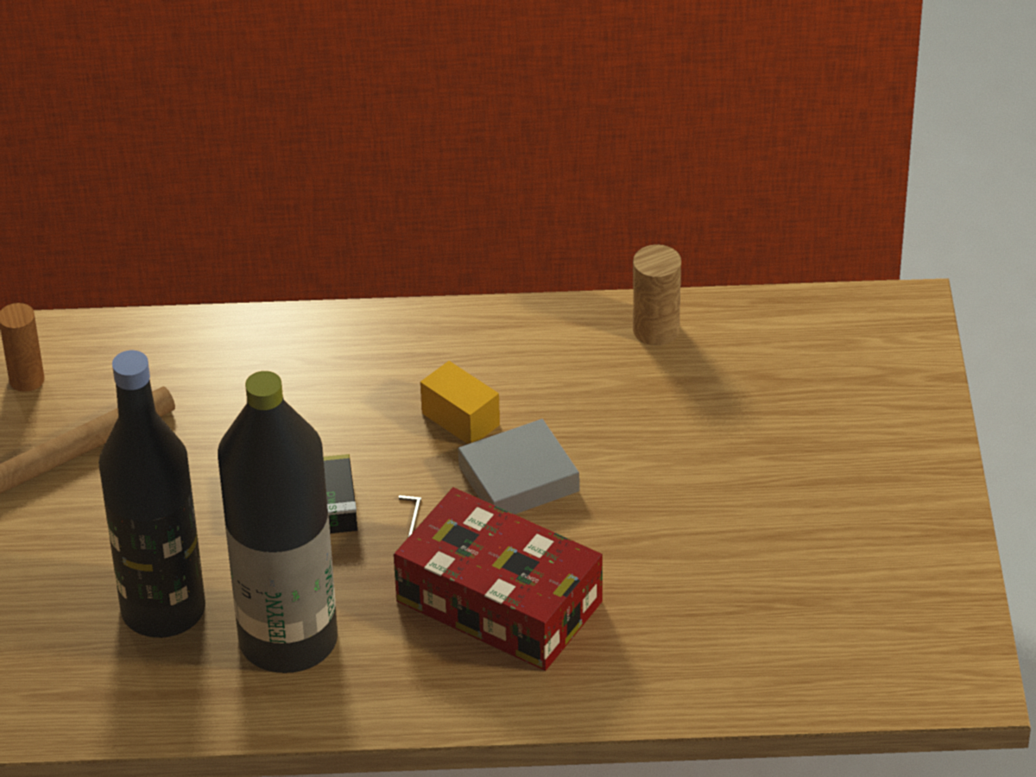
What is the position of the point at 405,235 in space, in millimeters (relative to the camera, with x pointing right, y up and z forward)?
(-123, 167, 3727)

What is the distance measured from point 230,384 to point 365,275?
0.551 m

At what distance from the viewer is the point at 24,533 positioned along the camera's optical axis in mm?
3105

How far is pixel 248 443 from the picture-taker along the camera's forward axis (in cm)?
281.1

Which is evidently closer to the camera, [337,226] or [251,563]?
[251,563]

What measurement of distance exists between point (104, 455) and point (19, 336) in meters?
0.330

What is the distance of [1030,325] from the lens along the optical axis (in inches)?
176.33

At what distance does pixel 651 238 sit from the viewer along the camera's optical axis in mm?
3743

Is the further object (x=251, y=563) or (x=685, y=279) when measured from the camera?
(x=685, y=279)

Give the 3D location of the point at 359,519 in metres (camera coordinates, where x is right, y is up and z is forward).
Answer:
(-0.144, -0.119, 3.111)

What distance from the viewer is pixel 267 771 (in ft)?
9.614

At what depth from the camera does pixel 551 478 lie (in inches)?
122.33

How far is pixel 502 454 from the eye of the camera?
313.0 cm

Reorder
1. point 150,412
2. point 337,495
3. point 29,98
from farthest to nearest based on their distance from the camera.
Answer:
point 29,98
point 337,495
point 150,412

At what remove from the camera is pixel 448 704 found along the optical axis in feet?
9.684

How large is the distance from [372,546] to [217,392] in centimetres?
25.2

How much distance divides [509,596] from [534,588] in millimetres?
23

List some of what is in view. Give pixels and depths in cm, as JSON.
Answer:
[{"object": "cylinder", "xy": [656, 294], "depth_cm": 322.1}, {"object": "box", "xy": [519, 468], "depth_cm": 311.7}]
